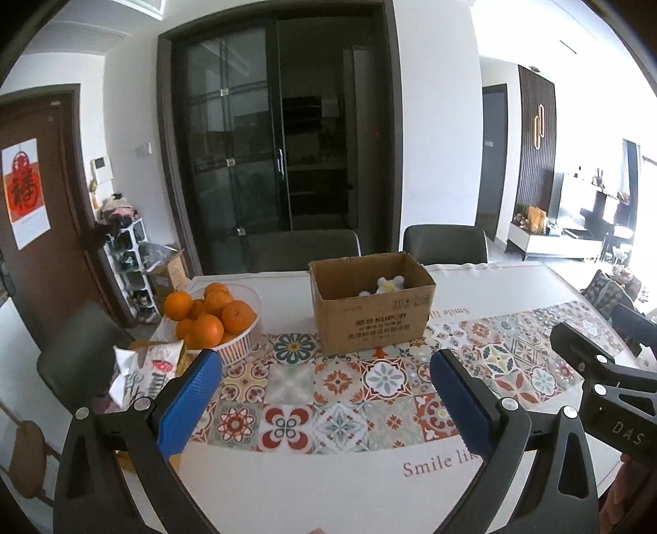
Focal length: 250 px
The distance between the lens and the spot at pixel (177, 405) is 3 inches.
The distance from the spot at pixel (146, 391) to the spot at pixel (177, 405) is 12 inches.
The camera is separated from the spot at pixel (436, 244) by 34 inches.
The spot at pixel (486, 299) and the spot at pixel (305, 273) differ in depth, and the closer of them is the spot at pixel (486, 299).
